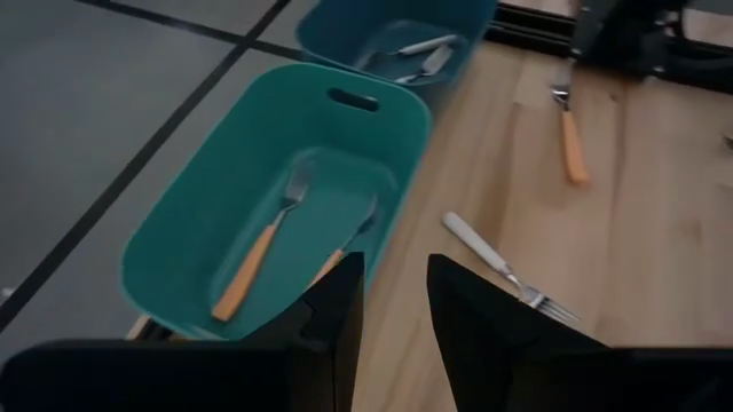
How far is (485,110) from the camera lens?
1.646 ft

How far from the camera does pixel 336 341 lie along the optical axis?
0.196 ft

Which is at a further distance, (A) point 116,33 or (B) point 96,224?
(A) point 116,33

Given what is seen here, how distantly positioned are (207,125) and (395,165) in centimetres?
145.2

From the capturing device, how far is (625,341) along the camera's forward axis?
0.351 metres

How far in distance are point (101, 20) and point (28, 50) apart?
39.1 cm

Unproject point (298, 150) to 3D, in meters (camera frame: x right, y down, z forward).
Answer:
(-0.087, -0.073, 0.458)

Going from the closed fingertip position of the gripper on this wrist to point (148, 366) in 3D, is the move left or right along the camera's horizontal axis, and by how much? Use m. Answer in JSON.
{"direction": "left", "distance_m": 0.030}

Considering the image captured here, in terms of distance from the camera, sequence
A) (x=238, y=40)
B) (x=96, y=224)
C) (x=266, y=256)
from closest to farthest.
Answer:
(x=266, y=256) → (x=96, y=224) → (x=238, y=40)

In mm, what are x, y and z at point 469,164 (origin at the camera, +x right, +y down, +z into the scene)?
(124, -56, 459)

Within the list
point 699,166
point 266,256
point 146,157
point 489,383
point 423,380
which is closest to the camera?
point 489,383

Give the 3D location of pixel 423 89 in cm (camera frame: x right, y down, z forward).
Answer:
(5.4, -11.9, 36.7)

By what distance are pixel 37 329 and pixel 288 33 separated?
1.652m

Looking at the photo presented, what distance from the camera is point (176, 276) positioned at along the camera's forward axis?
0.331 metres

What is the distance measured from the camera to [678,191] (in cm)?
43.1

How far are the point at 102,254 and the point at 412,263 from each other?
1388mm

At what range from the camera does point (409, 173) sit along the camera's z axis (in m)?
0.392

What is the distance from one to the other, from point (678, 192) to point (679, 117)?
128 mm

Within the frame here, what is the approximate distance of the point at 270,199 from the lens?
0.432 meters

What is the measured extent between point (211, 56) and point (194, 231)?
183.2 centimetres

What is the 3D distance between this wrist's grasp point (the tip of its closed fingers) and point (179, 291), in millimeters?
292

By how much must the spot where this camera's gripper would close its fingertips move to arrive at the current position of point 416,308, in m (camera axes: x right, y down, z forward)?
(0.037, 0.080, 0.264)

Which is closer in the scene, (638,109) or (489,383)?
(489,383)

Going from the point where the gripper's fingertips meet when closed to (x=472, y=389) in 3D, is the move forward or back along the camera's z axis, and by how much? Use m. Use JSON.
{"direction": "back", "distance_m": 0.035}

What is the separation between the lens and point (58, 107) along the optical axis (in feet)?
5.667

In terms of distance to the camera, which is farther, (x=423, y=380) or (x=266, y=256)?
(x=266, y=256)

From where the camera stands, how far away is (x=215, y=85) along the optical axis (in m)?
1.765
